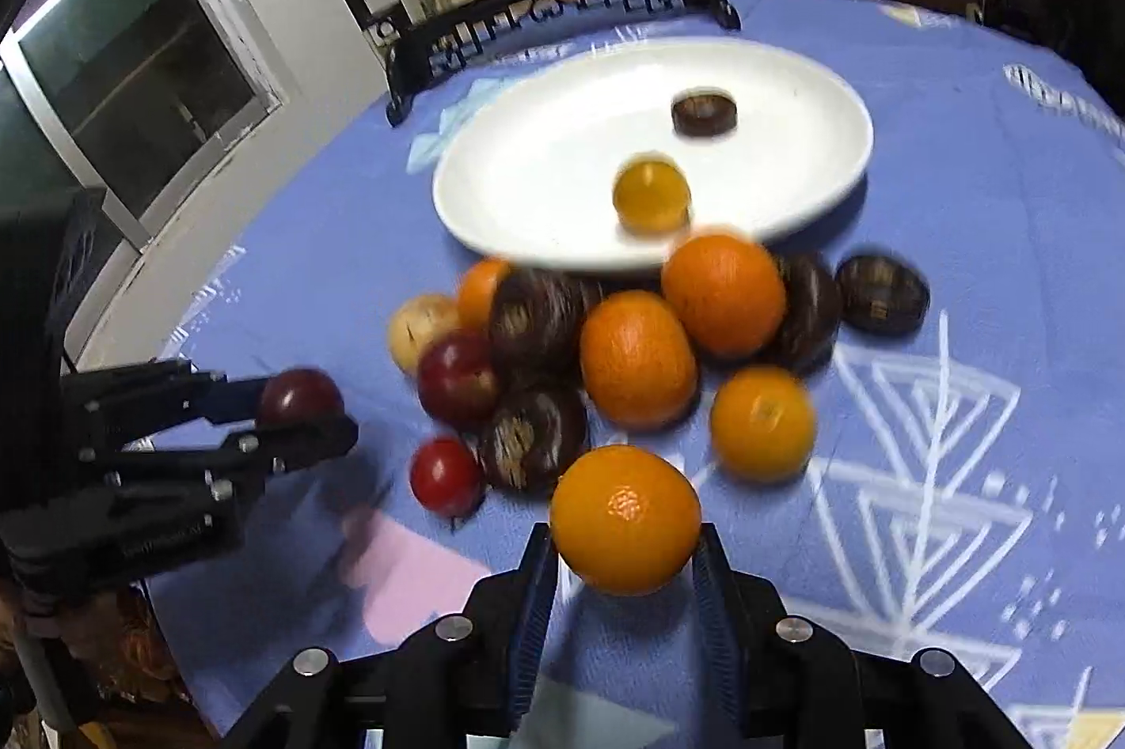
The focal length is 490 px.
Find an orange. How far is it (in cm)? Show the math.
Location: (625, 519)
Edges: (562, 478), (685, 563)
Size in pixels = √((685 − 562)² + (563 − 478)²) = 150 px
Real size ≈ 3.5 cm
Distance = focal length × real size ÷ size in pixels = 490 × 3.5 ÷ 150 = 11.4 cm
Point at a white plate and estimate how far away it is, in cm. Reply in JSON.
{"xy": [545, 161], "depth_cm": 27.6}
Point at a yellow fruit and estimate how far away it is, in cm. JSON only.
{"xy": [651, 194], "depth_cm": 19.6}
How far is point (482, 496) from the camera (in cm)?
18.0
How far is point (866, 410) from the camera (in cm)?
16.5
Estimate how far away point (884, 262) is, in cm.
17.2
